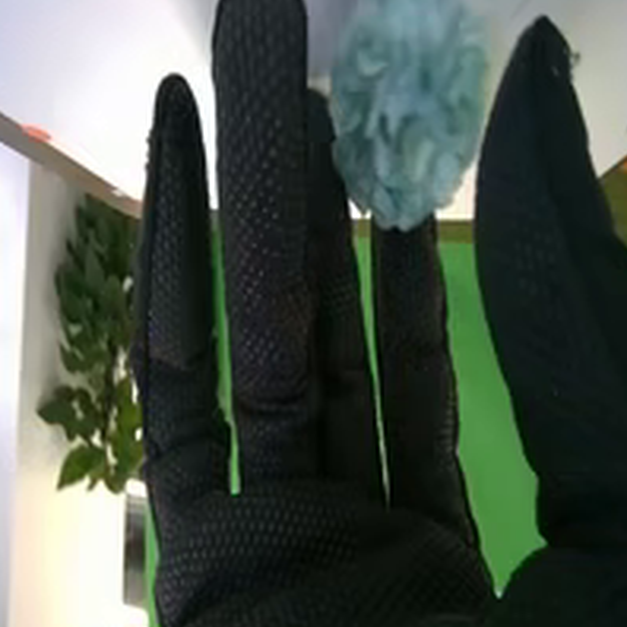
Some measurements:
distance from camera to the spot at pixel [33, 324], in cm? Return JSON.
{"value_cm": 235.4}

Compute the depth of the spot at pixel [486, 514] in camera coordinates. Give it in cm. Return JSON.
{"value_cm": 98.9}

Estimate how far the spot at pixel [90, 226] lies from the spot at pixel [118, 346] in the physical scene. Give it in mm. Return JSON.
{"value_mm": 537}

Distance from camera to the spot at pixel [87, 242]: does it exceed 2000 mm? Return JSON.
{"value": true}

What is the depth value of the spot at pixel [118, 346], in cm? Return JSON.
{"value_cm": 268.5}

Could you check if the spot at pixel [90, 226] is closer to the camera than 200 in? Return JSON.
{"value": true}

